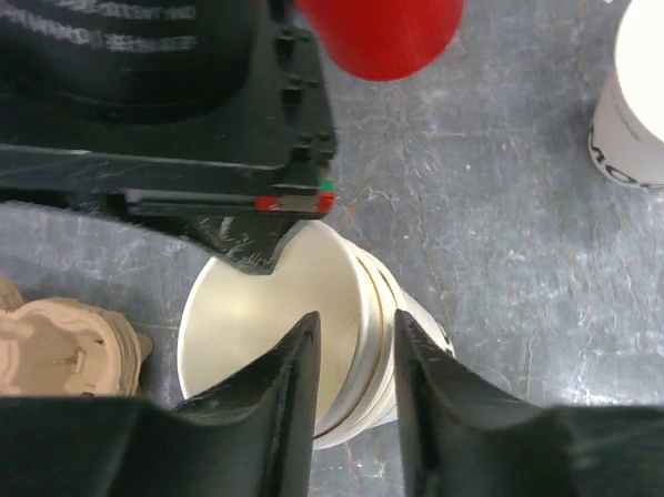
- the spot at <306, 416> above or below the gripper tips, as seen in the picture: below
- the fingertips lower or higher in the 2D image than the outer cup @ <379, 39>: lower
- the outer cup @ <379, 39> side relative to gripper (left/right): right
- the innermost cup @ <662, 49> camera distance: 17.6 cm
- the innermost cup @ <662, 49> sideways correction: right by 12.4 cm
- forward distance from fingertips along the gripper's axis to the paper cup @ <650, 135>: 6.9 cm
